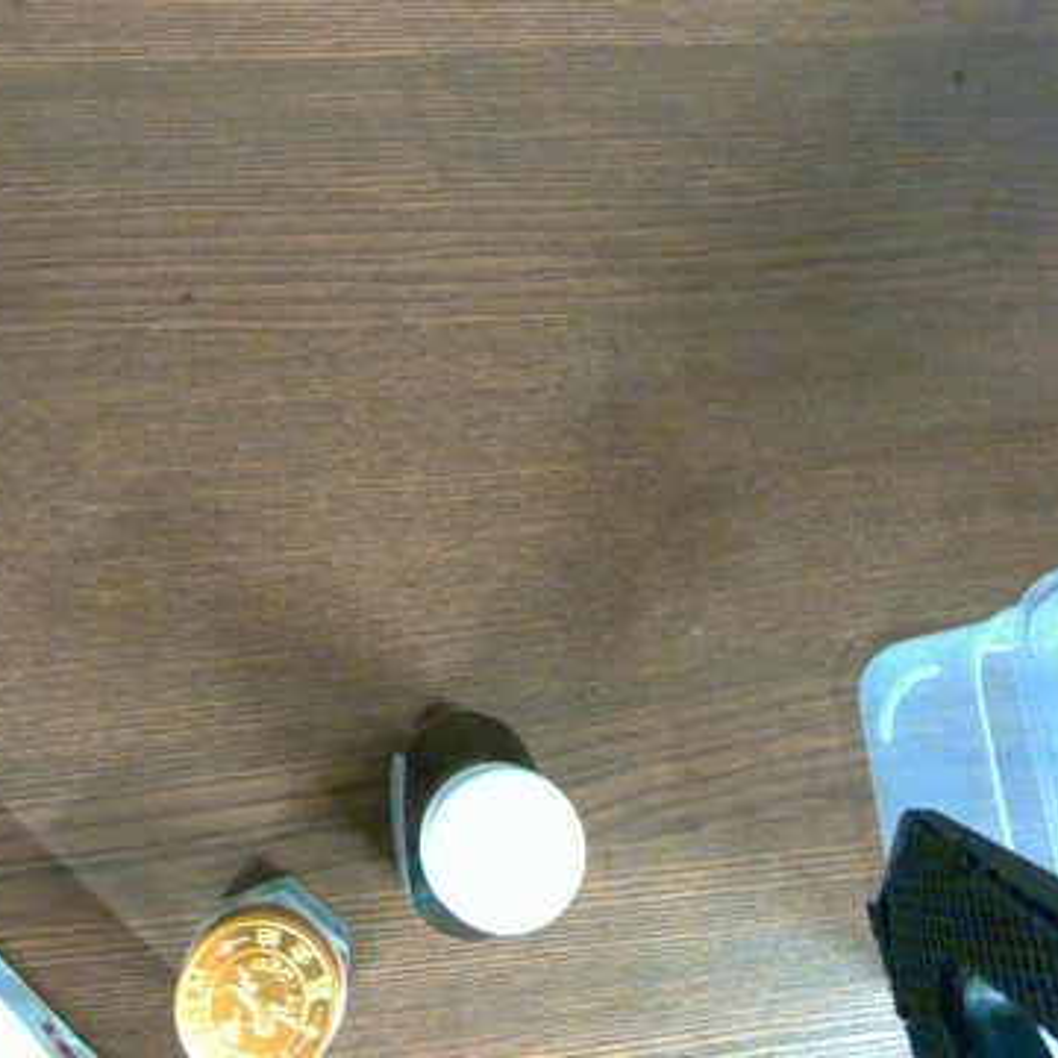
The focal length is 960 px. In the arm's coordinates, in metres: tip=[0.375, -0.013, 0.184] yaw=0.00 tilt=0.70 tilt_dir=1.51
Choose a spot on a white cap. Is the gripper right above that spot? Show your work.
White cap: at (501, 833)
Where the gripper would land: (383, 803)
Error right in the picture ≈ 0.020 m
Error up in the picture ≈ -0.002 m
Picture right, in the arm's axes = (cos(yaw), sin(yaw)) = (cos(0.00), sin(0.00)) = (1.000, 0.000)
Picture up, in the arm's axes = (-sin(yaw), cos(yaw)) = (0.000, 1.000)
Move = error right * picture right + error up * picture up = 0.020 * (1.000, 0.000) + (-0.002) * (0.000, 1.000) = (0.020, -0.002) m
New position = tip + move = (0.375, -0.013) + (0.020, -0.002) = (0.395, -0.015) m
Distance to move = sqrt(0.020^2 + (-0.002)^2) = 0.02010 m
Lined up (within 0.02 m)? 0.02010 >= 0.02, so no
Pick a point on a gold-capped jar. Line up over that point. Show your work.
Gold-capped jar: at (260, 1000)
Where the gripper would land: (383, 803)
Error right in the picture ≈ -0.028 m
Error up in the picture ≈ -0.043 m
Picture right, in the arm's axes = (cos(yaw), sin(yaw)) = (cos(0.00), sin(0.00)) = (1.000, 0.000)
Picture up, in the arm's axes = (-sin(yaw), cos(yaw)) = (0.000, 1.000)
Move = error right * picture right + error up * picture up = -0.028 * (1.000, 0.000) + (-0.043) * (0.000, 1.000) = (-0.028, -0.043) m
New position = tip + move = (0.375, -0.013) + (-0.028, -0.043) = (0.347, -0.056) m
Distance to move = sqrt((-0.028)^2 + (-0.043)^2) = 0.051 m
Lined up before moving (within 0.02 m)? 0.051 >= 0.02, so no
